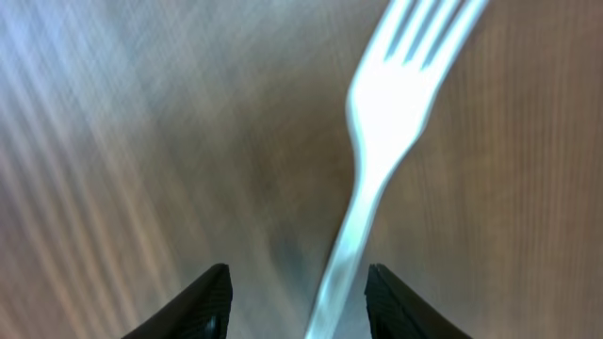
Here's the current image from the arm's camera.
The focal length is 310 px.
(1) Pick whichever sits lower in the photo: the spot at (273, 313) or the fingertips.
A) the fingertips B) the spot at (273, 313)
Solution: B) the spot at (273, 313)
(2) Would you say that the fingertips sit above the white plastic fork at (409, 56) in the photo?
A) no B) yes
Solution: A) no
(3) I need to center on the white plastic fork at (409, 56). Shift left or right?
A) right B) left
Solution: A) right
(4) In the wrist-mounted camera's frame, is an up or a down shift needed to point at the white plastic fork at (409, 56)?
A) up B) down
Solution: A) up
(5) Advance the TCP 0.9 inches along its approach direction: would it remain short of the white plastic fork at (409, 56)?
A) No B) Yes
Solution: B) Yes
